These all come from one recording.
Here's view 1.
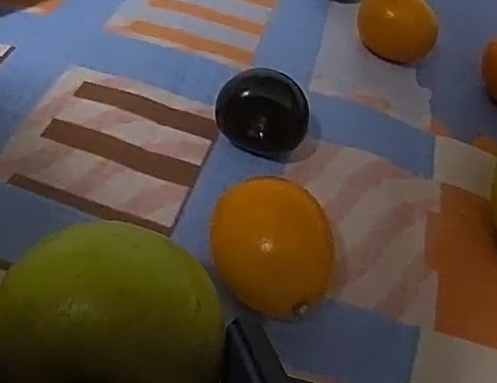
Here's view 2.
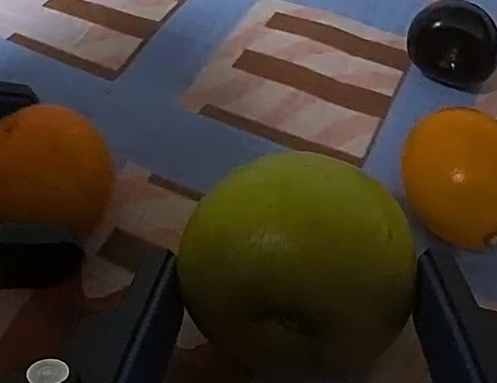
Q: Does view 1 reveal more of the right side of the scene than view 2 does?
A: yes
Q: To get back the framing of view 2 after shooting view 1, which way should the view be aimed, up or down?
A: down
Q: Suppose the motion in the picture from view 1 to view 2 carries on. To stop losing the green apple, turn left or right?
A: right
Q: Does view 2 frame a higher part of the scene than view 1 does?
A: no
